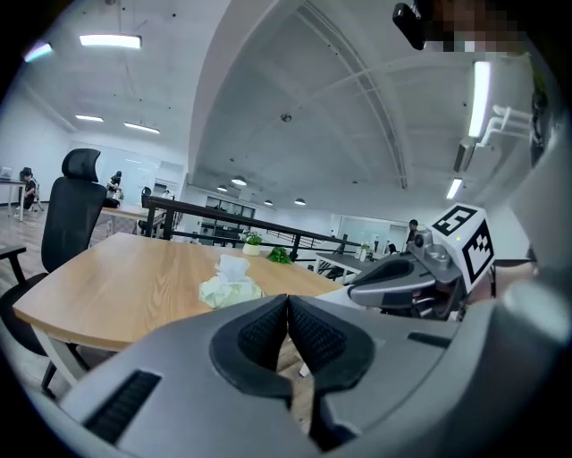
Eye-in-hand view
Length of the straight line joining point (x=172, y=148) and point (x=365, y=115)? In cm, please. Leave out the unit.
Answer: 576.7
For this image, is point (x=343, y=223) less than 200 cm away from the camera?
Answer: nope
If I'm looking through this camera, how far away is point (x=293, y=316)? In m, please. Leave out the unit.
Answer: 0.097
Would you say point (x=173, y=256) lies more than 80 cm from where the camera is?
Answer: nope
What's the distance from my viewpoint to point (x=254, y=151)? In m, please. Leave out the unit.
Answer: 4.041
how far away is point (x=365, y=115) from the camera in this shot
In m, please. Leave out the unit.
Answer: 2.012
